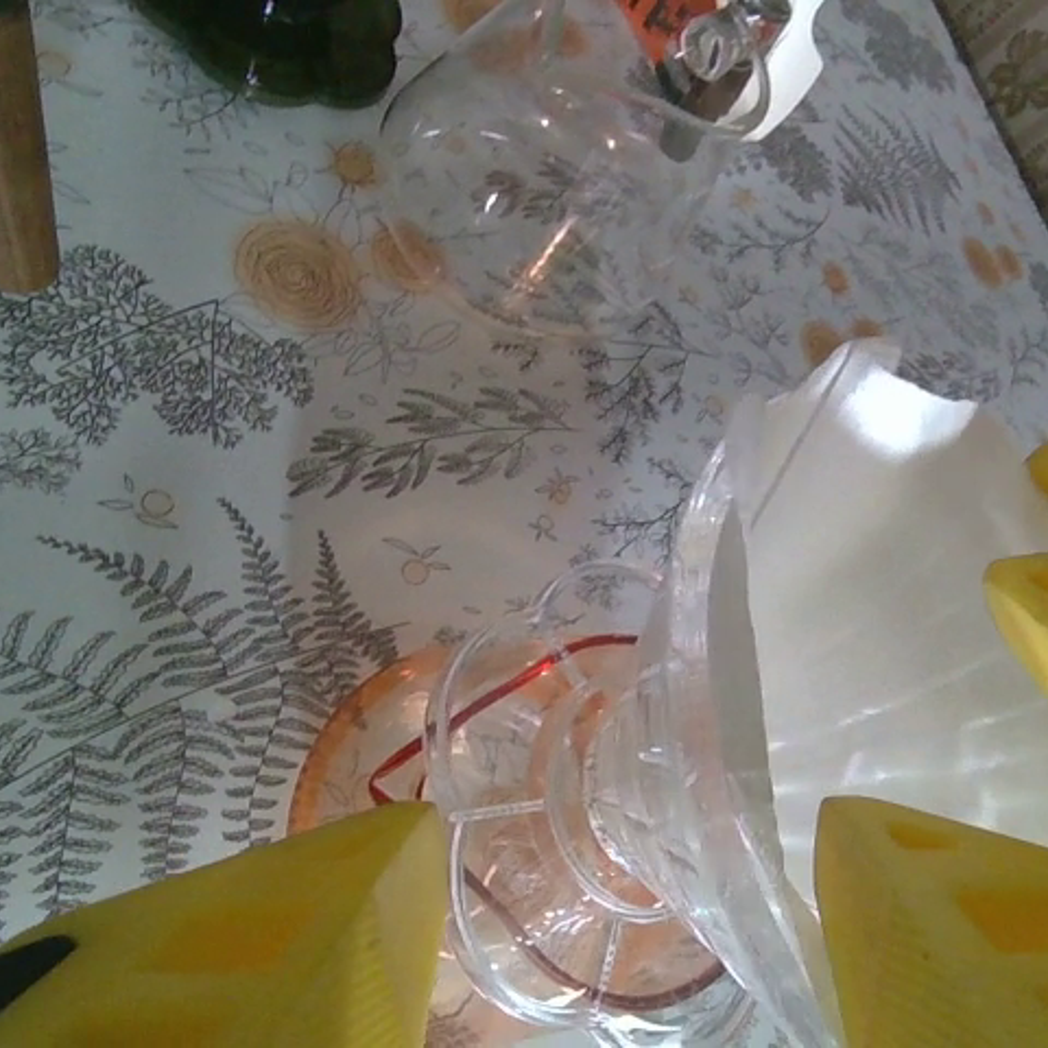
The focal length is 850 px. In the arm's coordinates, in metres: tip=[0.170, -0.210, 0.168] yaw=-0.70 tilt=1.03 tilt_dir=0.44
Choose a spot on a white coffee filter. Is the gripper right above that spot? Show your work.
White coffee filter: pixel (896, 634)
Going straight down, the gripper lands at: (635, 836)
Gap right in the picture ≈ 0.067 m
Gap up in the picture ≈ 0.039 m
Picture right, in the arm's axes = (cos(yaw), sin(yaw)) = (cos(-0.70), sin(-0.70)) = (0.765, -0.644)
Picture up, in the arm's axes = (-sin(yaw), cos(yaw)) = (0.644, 0.765)
Move = gap right * picture right + gap up * picture up = 0.067 * (0.765, -0.644) + 0.039 * (0.644, 0.765) = (0.076, -0.013) m
New position = tip + move = (0.170, -0.210) + (0.076, -0.013) = (0.246, -0.223) m
Distance to move = sqrt(0.076^2 + (-0.013)^2) = 0.077 m
Lined up (within 0.02 m)? 0.077 >= 0.02, so no
